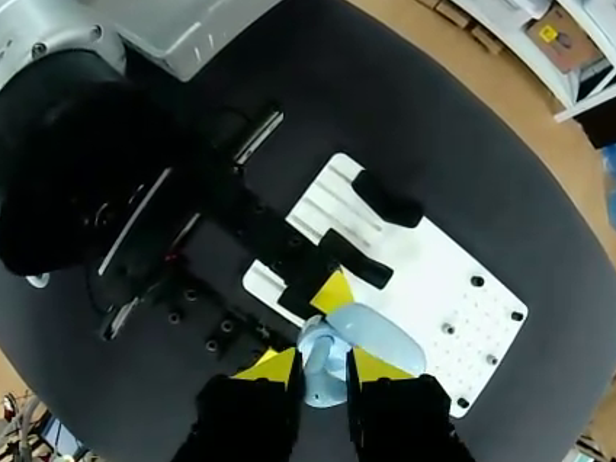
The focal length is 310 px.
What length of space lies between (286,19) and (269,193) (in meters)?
0.220

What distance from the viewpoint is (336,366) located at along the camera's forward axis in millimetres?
119

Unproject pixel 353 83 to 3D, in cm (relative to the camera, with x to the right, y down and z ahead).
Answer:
(4.7, -16.2, 30.6)

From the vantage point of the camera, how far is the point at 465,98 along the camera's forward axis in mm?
318

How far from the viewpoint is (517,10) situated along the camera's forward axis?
844mm

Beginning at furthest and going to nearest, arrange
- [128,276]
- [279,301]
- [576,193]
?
[576,193] → [279,301] → [128,276]

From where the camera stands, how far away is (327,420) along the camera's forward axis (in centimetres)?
27.8

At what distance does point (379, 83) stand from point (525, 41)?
1.453 m

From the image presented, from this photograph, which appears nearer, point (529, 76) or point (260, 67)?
point (260, 67)

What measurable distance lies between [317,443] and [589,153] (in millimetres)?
1994

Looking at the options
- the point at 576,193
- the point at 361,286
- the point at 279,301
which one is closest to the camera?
the point at 279,301

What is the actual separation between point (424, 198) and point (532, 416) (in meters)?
0.364

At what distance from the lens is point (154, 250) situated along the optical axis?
11.2cm

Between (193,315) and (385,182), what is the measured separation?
0.234 metres

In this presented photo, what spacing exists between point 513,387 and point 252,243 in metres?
0.389

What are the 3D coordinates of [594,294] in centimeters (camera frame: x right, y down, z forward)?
(44.7, 9.7, 31.7)

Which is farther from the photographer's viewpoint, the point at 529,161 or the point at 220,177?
the point at 529,161

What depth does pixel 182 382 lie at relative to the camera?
0.268 m

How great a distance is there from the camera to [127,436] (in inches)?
10.04

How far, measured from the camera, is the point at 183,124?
28.8 cm

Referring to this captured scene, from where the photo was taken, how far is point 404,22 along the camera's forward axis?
1.160 m

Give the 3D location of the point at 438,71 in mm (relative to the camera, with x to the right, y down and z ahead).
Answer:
(155, -198, 317)
